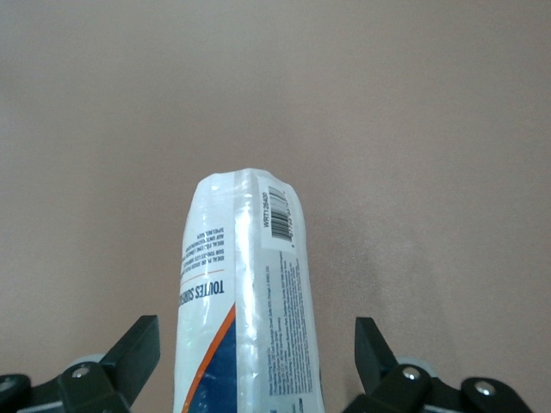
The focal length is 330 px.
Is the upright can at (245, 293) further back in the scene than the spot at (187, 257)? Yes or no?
no
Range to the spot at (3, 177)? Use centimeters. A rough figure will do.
34 cm
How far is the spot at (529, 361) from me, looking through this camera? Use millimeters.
182 mm
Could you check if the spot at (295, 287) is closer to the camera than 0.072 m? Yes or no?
no
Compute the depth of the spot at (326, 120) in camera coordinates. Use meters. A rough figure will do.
0.29 m
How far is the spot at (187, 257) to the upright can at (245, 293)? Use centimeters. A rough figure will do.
4 cm
